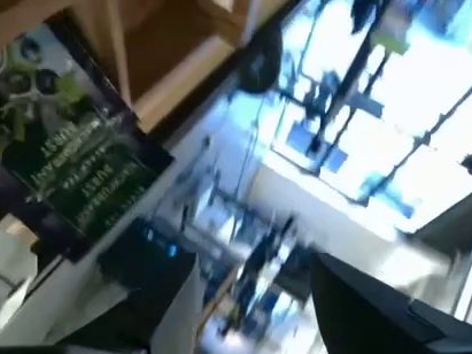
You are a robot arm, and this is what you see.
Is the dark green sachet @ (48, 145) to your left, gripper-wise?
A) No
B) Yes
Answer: B
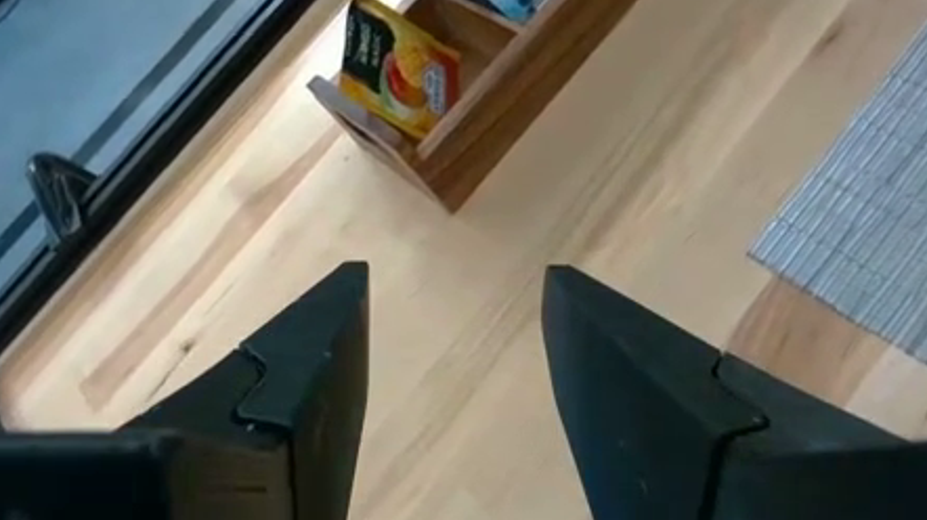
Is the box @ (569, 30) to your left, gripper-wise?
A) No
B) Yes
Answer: A
